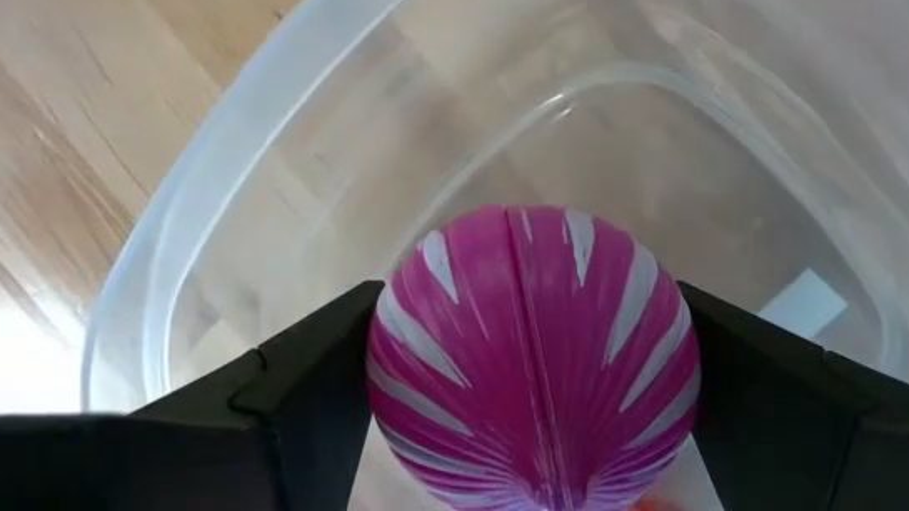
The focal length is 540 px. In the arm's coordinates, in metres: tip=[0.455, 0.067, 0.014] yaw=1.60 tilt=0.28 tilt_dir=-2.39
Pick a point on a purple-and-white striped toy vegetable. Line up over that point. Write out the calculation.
Purple-and-white striped toy vegetable: pixel (534, 366)
Where the gripper would land: (534, 309)
Gap right in the picture ≈ 0.004 m
Gap up in the picture ≈ 0.004 m
Picture right, in the arm's axes = (cos(yaw), sin(yaw)) = (cos(1.60), sin(1.60)) = (-0.029, 1.000)
Picture up, in the arm's axes = (-sin(yaw), cos(yaw)) = (-1.000, -0.029)
Move = gap right * picture right + gap up * picture up = 0.004 * (-0.029, 1.000) + 0.004 * (-1.000, -0.029) = (-0.004, 0.004) m
New position = tip + move = (0.455, 0.067) + (-0.004, 0.004) = (0.451, 0.071) m
Length of the move = sqrt((-0.004)^2 + 0.004^2) = 0.006 m
Already lined up (within 0.02 m)? 0.006 < 0.02, so yes
